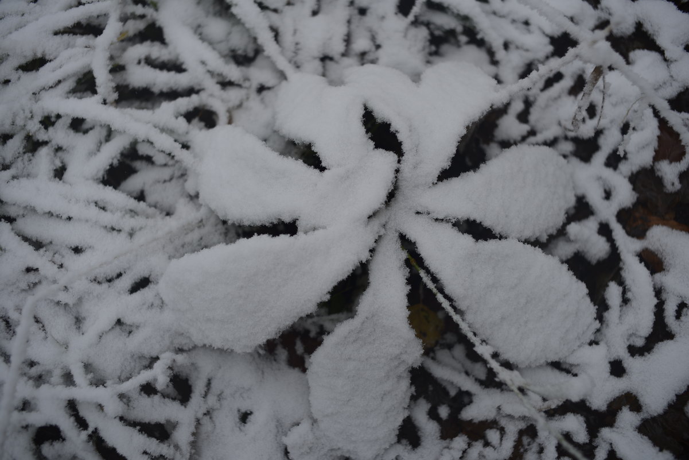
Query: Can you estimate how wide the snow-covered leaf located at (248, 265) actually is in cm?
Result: Maybe 4.7 centimeters.
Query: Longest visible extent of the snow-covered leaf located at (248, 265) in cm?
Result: 10.5 centimeters or so.
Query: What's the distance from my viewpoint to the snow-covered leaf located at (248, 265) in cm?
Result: Looks like 20.9 centimeters.
